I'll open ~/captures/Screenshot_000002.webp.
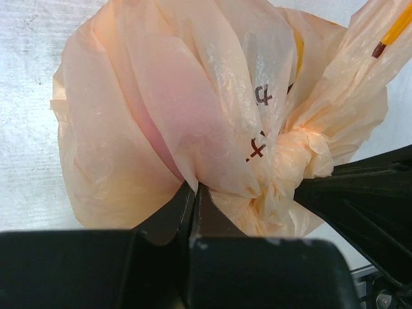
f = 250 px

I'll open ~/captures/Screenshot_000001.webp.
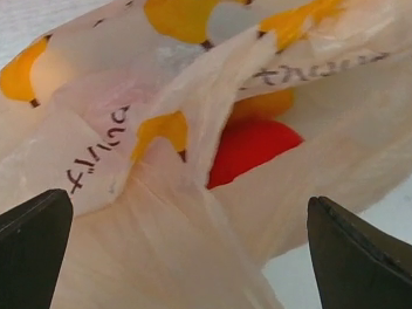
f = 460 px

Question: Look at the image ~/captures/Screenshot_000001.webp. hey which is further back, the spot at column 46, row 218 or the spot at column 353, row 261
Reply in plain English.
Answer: In terms of distance to the camera, between the spot at column 46, row 218 and the spot at column 353, row 261 the larger belongs to the spot at column 46, row 218.

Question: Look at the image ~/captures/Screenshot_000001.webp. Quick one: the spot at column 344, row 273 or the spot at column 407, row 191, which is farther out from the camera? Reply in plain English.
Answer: Comparing the spot at column 344, row 273 and the spot at column 407, row 191, the more distant object is the spot at column 407, row 191.

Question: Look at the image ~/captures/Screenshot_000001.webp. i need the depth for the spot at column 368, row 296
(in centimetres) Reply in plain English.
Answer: The camera sees the spot at column 368, row 296 at a depth of 10.1 cm.

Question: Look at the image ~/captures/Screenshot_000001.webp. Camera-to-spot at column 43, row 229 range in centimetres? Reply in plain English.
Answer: Looking through the camera, the spot at column 43, row 229 is about 13.0 cm away.

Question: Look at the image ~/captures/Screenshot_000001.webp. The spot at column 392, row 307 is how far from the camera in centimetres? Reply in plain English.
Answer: The distance between the lens and the spot at column 392, row 307 is 9.0 cm.

